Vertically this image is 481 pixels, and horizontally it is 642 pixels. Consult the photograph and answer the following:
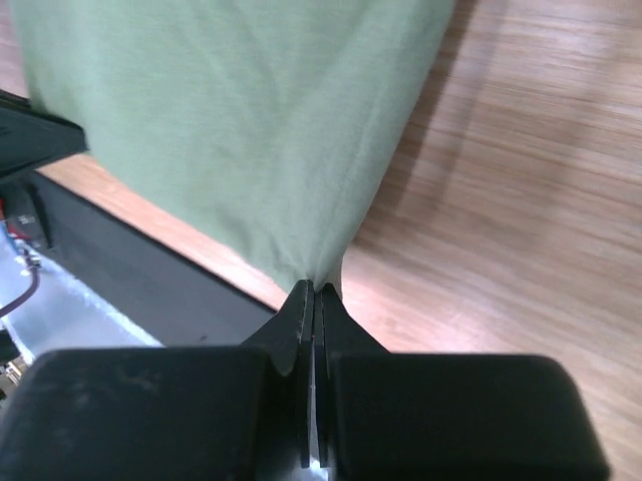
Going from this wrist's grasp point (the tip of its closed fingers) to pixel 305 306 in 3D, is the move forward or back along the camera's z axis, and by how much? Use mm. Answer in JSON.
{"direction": "back", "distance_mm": 39}

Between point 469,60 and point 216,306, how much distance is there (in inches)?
7.92

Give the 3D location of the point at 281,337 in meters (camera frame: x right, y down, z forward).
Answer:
(-0.009, 0.022, 0.087)

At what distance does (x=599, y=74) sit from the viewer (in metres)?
0.094

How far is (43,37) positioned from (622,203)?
0.287 metres

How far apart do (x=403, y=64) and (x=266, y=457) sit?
10.9cm

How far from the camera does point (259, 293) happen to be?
0.727 feet

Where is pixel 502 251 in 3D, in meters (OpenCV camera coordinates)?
(0.059, 0.004, 0.128)

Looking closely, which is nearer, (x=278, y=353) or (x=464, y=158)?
(x=278, y=353)

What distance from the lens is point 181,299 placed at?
0.274 metres

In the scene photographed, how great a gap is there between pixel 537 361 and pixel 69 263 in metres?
0.432

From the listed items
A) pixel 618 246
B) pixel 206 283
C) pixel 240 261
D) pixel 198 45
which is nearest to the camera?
pixel 618 246

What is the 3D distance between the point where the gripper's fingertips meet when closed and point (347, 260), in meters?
0.026

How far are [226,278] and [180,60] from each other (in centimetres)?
12.0

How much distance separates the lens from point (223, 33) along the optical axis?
14.7 cm

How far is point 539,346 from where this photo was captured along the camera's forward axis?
13.6 cm

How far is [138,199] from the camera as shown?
253 millimetres

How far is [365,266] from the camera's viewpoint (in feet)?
0.544

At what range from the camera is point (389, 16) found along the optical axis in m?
0.112

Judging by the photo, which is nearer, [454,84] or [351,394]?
[351,394]

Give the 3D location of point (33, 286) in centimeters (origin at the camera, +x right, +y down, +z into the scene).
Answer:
(-30.9, 4.9, 41.6)

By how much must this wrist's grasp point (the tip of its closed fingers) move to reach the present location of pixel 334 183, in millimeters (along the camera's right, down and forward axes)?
(7, -39, 0)

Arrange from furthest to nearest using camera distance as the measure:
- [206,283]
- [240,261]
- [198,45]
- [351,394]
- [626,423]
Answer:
1. [206,283]
2. [240,261]
3. [198,45]
4. [626,423]
5. [351,394]

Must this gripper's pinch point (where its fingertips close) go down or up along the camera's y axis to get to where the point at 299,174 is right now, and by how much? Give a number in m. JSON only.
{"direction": "up", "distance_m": 0.044}

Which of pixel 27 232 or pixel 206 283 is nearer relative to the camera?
pixel 206 283

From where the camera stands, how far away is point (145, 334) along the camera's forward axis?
1.126 feet
